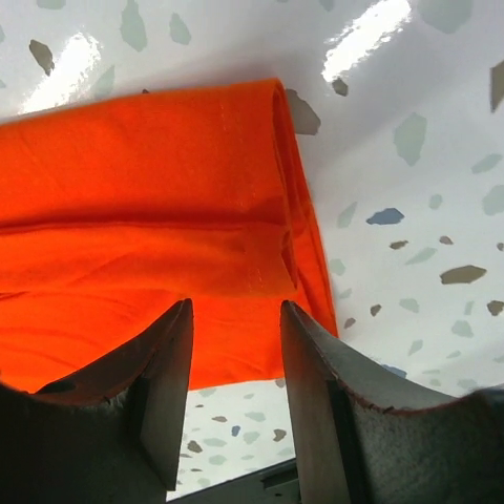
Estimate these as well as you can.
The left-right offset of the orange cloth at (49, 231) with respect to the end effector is 8.6 cm left.
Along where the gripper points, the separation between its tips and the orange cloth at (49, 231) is 4.9 cm.
